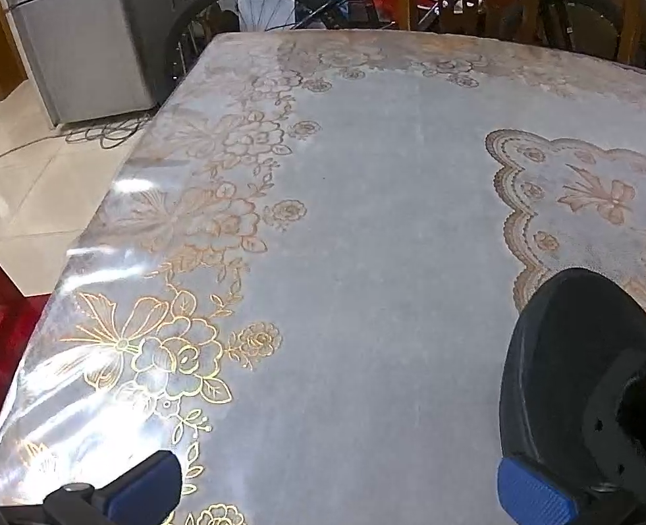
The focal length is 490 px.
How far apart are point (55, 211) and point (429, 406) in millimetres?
1712

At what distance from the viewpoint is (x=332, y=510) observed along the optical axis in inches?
8.50

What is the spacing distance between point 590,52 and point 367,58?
123.5cm

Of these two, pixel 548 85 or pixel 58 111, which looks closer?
pixel 548 85

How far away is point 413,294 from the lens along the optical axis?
0.991ft

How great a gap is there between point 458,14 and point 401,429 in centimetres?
134.8

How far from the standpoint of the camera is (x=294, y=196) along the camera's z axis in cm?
37.2

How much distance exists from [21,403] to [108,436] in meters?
0.08

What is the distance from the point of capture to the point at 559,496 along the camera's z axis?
0.297ft

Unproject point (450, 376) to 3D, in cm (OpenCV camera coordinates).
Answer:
(7.1, 6.2, 26.2)

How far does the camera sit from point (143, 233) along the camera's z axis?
1.174ft

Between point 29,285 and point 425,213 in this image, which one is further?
point 29,285

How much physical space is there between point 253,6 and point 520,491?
68.64 inches

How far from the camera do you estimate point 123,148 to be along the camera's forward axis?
1786mm

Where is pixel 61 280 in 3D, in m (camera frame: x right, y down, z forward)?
(-0.196, 0.008, 0.334)

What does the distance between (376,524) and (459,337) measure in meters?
0.12

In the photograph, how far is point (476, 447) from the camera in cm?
23.2

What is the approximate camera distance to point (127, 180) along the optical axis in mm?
407

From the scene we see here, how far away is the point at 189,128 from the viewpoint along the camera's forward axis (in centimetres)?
45.5

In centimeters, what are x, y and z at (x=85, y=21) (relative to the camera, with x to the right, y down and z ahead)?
(-89.7, -95.6, 156.9)

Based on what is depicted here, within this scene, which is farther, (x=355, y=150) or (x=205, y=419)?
(x=355, y=150)

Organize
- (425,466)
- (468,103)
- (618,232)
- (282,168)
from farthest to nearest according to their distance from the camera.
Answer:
(468,103) → (282,168) → (618,232) → (425,466)

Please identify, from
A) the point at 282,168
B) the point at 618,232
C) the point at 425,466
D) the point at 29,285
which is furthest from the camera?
the point at 29,285
